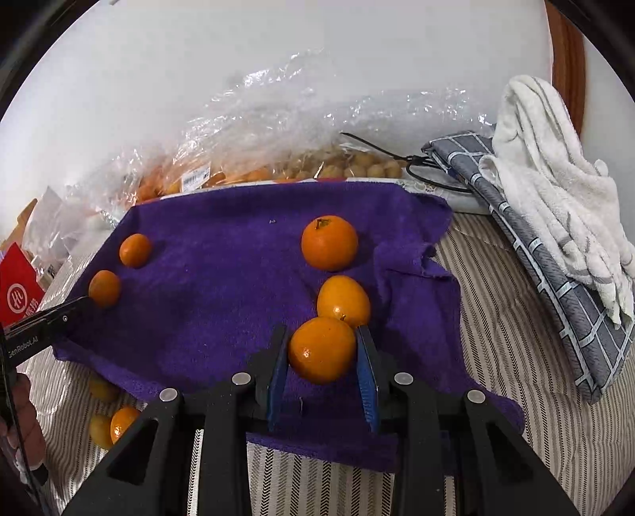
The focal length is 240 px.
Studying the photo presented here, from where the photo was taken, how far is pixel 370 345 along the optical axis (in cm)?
9.8

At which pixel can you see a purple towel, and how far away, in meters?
(222,254), 0.212 meters

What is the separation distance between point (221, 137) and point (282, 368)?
326mm

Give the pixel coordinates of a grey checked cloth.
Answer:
(556, 286)

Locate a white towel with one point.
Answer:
(556, 191)

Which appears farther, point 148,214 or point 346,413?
point 148,214

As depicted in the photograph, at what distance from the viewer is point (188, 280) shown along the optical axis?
0.634 ft

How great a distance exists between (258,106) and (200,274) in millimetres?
240

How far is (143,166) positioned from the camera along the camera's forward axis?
28.4cm

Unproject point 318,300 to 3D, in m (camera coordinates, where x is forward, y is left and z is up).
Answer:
(0.145, 0.002, -0.018)

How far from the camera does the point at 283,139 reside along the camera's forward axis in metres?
0.272

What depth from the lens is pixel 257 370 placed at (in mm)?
82

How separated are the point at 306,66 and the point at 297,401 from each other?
0.335m

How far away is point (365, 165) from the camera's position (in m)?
0.274

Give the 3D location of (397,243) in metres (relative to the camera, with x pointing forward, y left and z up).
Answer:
(0.158, -0.050, 0.018)

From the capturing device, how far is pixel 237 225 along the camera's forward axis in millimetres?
238

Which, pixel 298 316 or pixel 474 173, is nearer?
pixel 298 316

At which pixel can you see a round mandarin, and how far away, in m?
(322, 349), 0.100 m

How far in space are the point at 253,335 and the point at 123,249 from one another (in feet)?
0.616

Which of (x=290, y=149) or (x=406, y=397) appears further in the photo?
(x=290, y=149)

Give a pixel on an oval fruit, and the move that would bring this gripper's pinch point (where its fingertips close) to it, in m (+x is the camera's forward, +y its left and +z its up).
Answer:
(343,302), offset (0.005, -0.011, 0.019)

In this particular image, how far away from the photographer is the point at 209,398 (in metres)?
0.064
